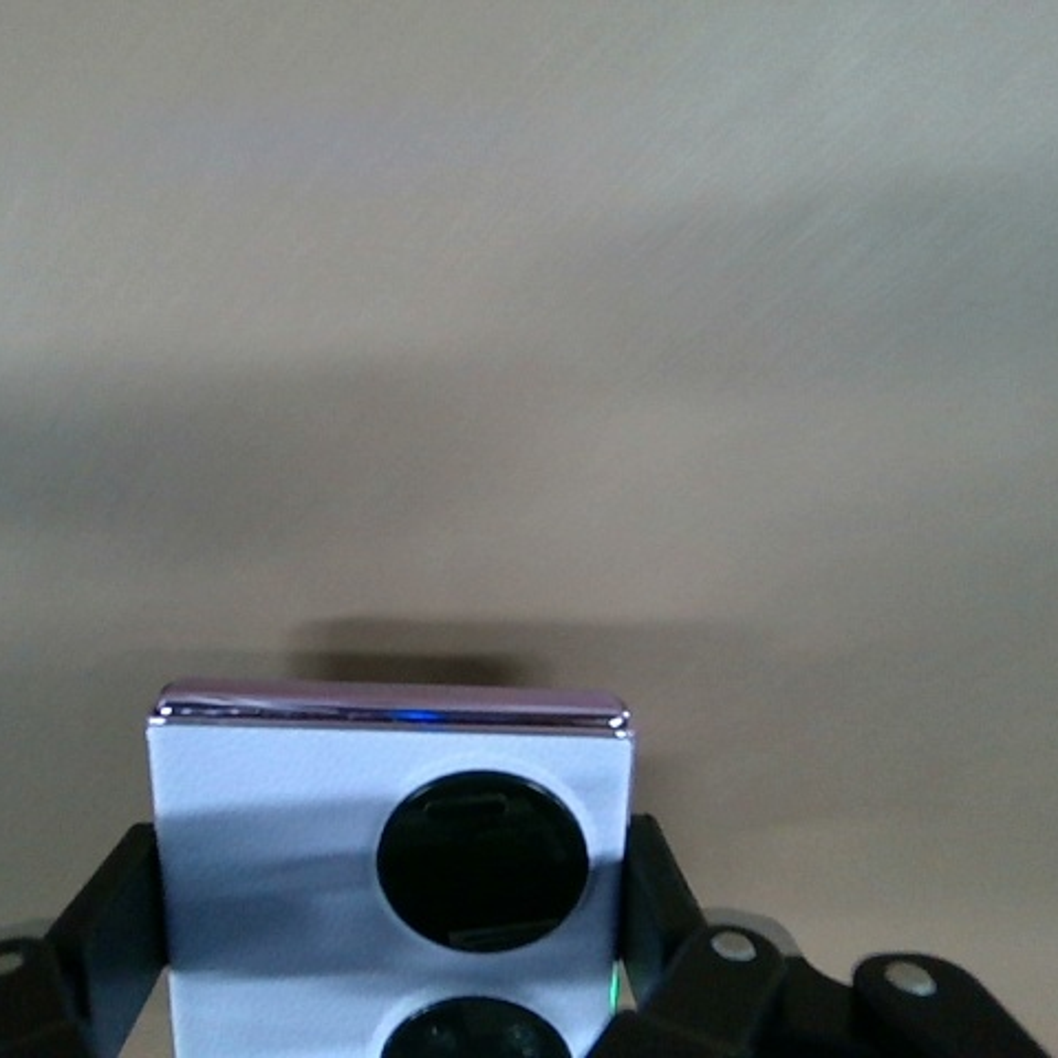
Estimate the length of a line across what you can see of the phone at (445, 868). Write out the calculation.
Real span ≈ 6.9 cm
Edges: (164, 868), (620, 868)
Span in the image = 620 - 164 = 456 px
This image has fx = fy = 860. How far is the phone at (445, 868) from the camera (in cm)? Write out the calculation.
Distance = focal length · real span / span in the image = 860 · 6.9 / 456 = 13.0 cm
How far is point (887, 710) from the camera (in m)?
0.17
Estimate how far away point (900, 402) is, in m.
0.15
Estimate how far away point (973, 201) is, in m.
0.14
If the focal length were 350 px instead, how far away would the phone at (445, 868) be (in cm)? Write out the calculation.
Distance = focal length · real span / span in the image = 350 · 6.9 / 456 = 5.3 cm
